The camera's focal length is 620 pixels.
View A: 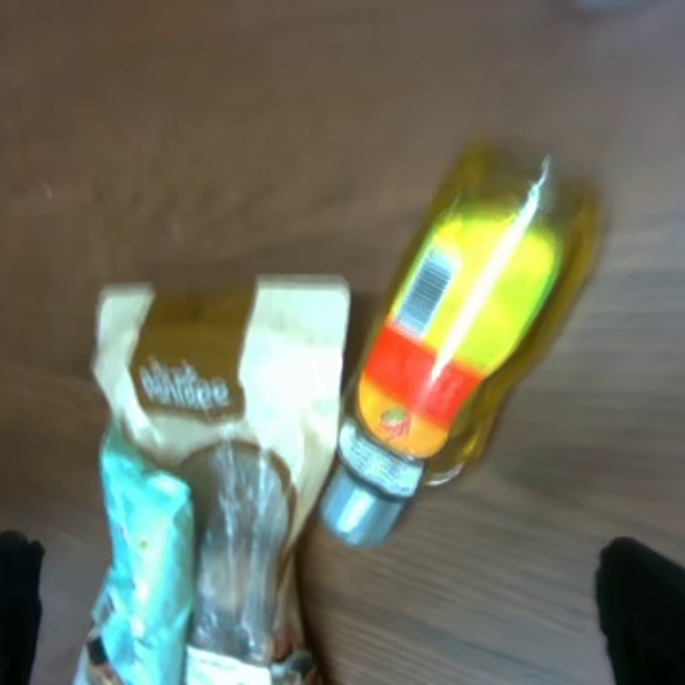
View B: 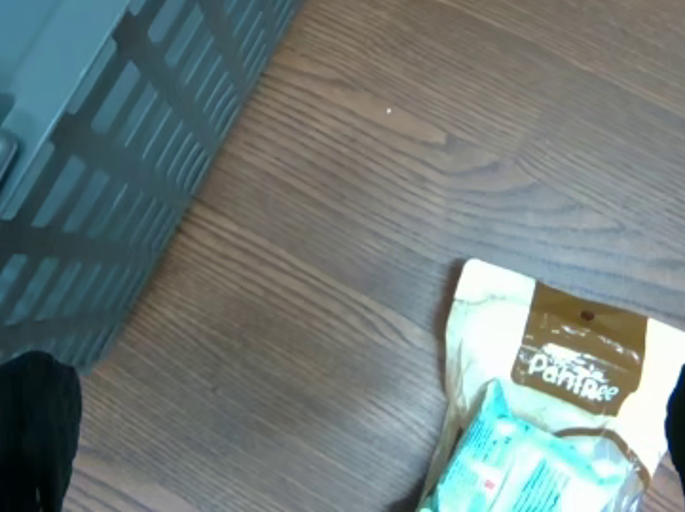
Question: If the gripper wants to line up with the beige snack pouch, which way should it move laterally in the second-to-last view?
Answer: left

